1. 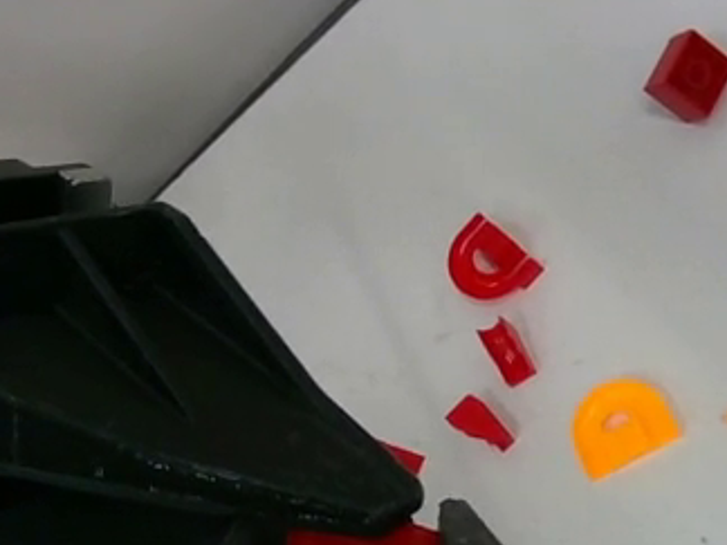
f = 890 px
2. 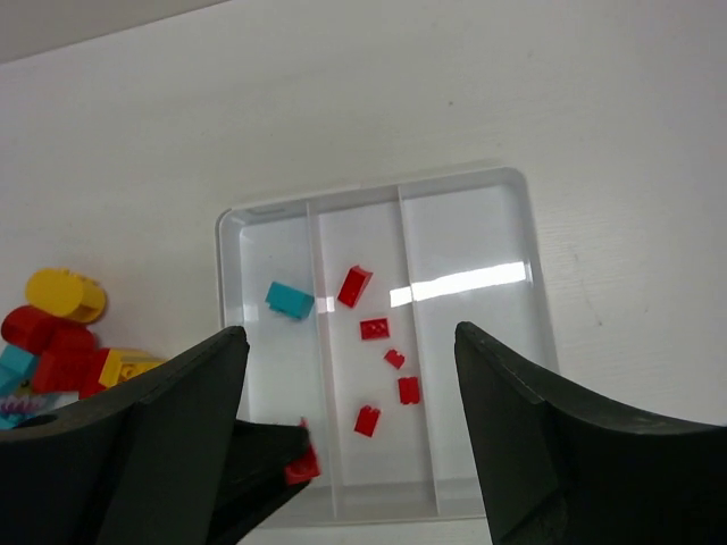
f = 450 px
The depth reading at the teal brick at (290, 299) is three hundred seventy-seven millimetres.
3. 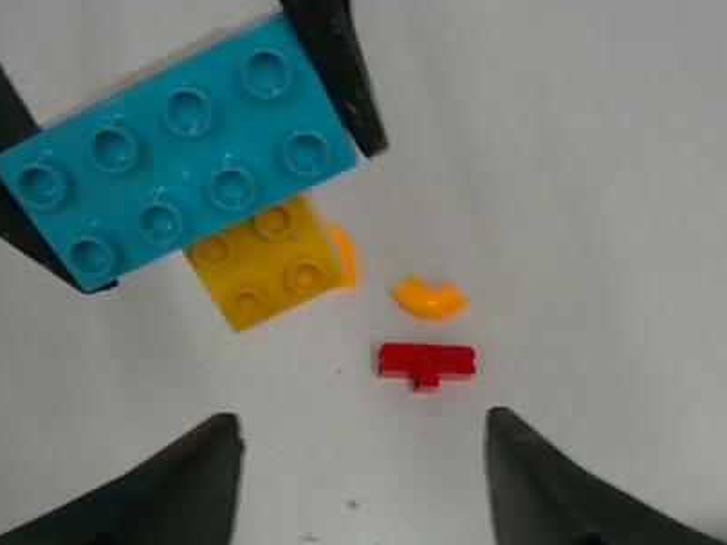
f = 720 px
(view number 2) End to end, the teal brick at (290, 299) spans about forty-one millimetres.
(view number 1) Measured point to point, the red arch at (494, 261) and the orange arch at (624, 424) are one hundred twenty-one millimetres apart.
